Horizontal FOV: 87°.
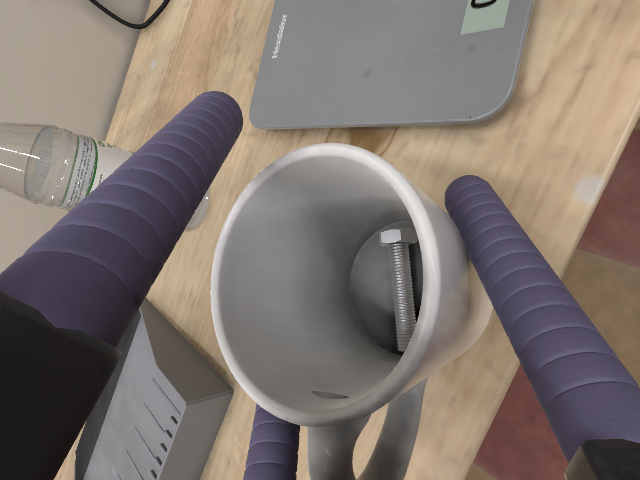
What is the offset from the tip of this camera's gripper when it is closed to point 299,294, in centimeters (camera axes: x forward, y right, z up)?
(1.2, -1.2, -3.7)

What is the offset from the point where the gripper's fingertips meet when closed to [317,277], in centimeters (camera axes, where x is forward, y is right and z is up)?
(2.4, -0.4, -3.1)

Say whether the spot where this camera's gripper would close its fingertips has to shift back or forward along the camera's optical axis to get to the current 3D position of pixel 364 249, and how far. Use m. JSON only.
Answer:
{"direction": "forward", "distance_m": 0.046}

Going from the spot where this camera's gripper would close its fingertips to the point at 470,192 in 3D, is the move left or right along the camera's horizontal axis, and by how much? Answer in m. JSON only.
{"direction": "right", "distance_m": 0.048}

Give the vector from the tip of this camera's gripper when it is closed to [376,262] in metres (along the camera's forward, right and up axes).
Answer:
(0.041, 0.027, -0.025)

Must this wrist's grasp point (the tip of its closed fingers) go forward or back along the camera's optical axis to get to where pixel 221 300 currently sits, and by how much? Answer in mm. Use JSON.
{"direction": "back", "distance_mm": 22}

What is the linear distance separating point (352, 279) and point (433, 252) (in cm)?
11.4

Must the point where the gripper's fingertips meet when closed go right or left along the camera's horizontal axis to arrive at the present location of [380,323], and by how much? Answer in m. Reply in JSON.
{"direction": "right", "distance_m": 0.028}

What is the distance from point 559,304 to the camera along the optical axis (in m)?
0.075

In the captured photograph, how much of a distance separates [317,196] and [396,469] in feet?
0.338

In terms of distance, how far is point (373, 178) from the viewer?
0.361 feet

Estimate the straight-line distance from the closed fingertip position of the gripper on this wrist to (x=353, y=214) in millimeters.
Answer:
21

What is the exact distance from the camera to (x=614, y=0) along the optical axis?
0.181m

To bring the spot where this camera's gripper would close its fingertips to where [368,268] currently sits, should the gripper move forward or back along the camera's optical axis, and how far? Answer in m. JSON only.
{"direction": "forward", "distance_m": 0.043}

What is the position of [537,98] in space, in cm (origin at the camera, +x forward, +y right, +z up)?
(19.5, 12.5, 8.1)

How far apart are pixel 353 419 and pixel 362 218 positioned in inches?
3.87

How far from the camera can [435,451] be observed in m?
0.199

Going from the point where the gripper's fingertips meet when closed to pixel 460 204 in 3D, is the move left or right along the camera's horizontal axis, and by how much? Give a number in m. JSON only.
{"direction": "right", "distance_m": 0.044}

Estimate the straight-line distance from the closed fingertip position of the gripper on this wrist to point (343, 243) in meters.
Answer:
0.037

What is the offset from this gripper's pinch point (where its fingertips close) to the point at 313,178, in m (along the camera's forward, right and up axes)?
(-0.022, -0.005, 0.009)
